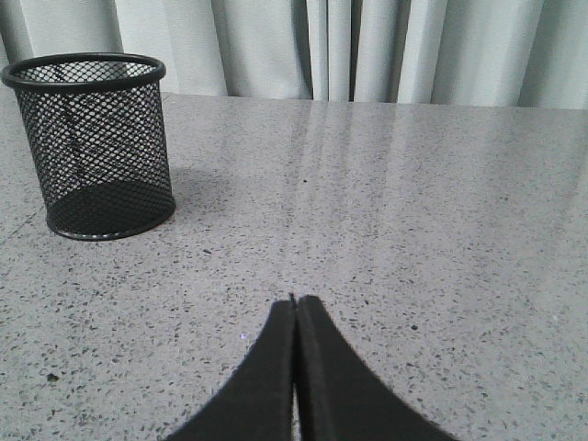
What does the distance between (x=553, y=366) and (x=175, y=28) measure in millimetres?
530

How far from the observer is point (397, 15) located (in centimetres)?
56.9

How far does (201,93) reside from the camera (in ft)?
1.960

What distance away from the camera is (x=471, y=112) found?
54.7 centimetres

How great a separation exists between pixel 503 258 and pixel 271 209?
0.154 meters

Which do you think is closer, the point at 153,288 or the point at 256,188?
the point at 153,288

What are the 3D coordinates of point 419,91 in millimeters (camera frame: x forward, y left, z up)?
(598, -161, 158)

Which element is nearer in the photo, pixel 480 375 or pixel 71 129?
pixel 480 375

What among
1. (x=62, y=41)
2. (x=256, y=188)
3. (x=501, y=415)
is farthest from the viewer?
(x=62, y=41)

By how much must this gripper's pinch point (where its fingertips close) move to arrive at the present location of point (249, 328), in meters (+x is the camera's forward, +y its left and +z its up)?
(0.098, 0.024, -0.024)

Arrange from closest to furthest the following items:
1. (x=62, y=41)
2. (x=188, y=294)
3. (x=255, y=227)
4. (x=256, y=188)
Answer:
(x=188, y=294)
(x=255, y=227)
(x=256, y=188)
(x=62, y=41)

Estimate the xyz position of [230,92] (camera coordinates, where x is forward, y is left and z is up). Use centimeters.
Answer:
(63.5, 9.5, 16.7)

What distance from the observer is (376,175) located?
1.249 ft

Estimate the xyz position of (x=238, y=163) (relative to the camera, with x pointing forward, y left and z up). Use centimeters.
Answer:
(39.2, 5.2, 4.1)

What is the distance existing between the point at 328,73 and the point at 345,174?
0.258 m

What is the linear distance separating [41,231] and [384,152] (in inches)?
11.49

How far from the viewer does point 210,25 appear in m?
0.573

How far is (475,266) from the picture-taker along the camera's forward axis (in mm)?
266

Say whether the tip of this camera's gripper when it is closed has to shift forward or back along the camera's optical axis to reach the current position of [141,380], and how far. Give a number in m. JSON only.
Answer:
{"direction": "forward", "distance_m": 0.070}

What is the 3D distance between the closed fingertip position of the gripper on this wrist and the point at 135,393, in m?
0.100

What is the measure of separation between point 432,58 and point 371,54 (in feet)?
0.255

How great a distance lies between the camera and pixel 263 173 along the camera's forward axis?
378mm

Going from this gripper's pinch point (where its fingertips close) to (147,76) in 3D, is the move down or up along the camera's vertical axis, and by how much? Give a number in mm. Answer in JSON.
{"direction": "up", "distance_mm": 106}

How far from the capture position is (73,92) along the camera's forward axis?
23.1 centimetres

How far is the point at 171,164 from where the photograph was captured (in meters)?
0.386

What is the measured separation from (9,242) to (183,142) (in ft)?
0.631

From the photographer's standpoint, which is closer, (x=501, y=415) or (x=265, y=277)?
(x=501, y=415)
